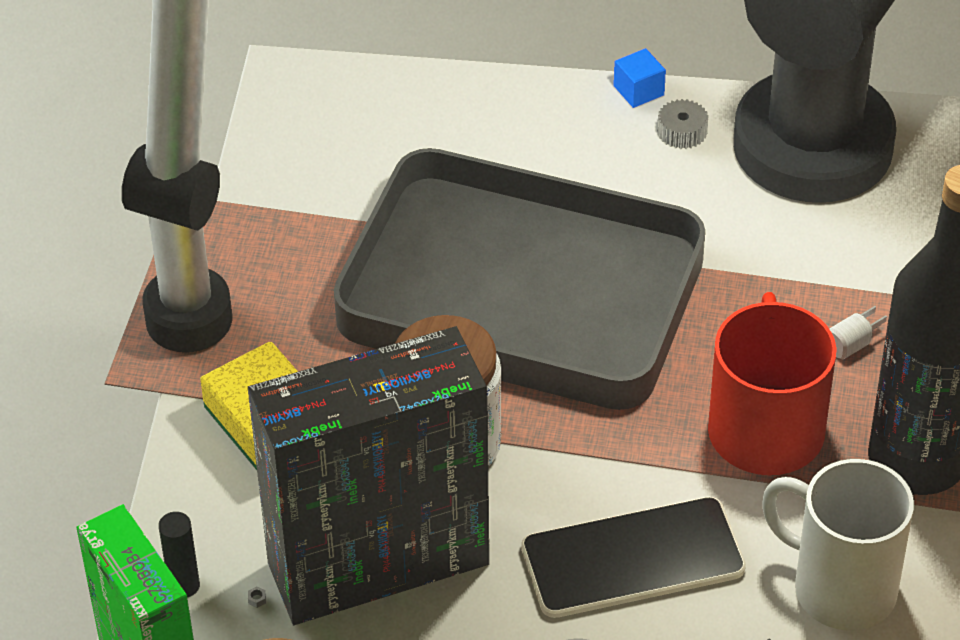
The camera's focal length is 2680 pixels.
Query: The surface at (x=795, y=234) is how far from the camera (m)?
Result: 2.21 m
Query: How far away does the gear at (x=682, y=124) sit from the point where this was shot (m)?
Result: 2.28 m
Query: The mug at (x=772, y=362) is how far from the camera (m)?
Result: 2.08 m
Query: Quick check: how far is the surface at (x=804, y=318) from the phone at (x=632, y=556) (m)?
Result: 0.23 m
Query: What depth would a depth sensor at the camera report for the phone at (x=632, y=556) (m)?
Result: 1.99 m
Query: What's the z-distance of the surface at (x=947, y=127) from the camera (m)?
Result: 2.30 m
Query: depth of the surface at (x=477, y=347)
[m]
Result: 1.99 m
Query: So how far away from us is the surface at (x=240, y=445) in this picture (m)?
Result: 2.06 m
